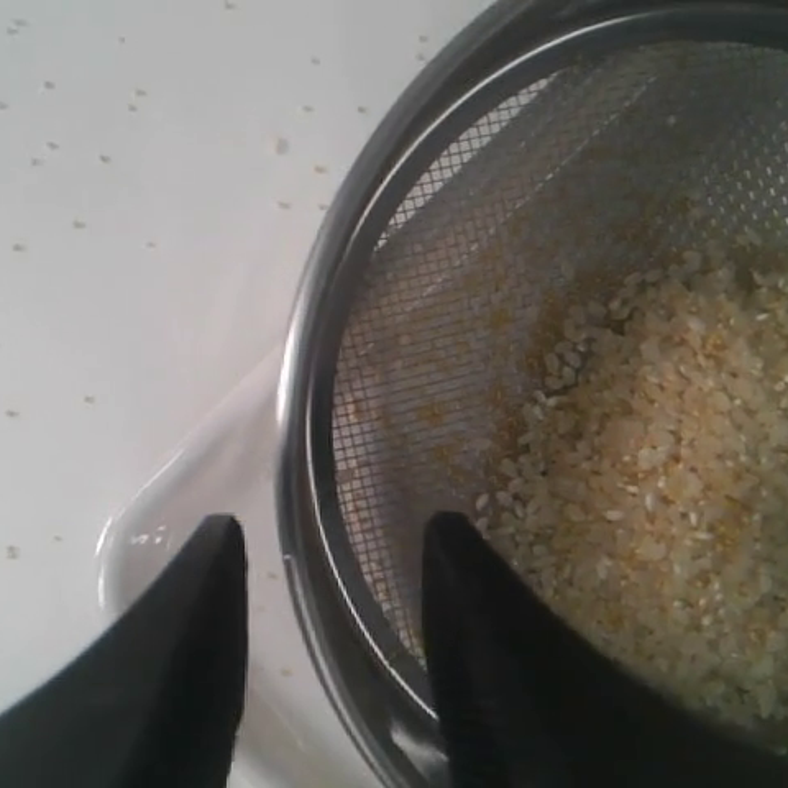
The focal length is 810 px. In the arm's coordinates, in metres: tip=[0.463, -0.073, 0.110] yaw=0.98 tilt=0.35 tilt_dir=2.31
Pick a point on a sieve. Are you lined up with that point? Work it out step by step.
Sieve: pixel (575, 143)
Where the gripper would land: (314, 517)
Offset right in the image ~ 0.067 m
Offset up in the image ~ 0.083 m
Image right, in the arm's axes = (cos(yaw), sin(yaw)) = (cos(0.98), sin(0.98)) = (0.557, 0.830)
Image up, in the arm's axes = (-sin(yaw), cos(yaw)) = (-0.830, 0.557)
Move = offset right * image right + offset up * image up = 0.067 * (0.557, 0.830) + 0.083 * (-0.830, 0.557) = (-0.032, 0.102) m
New position = tip + move = (0.463, -0.073) + (-0.032, 0.102) = (0.431, 0.029) m
Distance to move = sqrt((-0.032)**2 + 0.102**2) = 0.107 m
Lined up (within 0.02 m)? 0.107 >= 0.02, so no
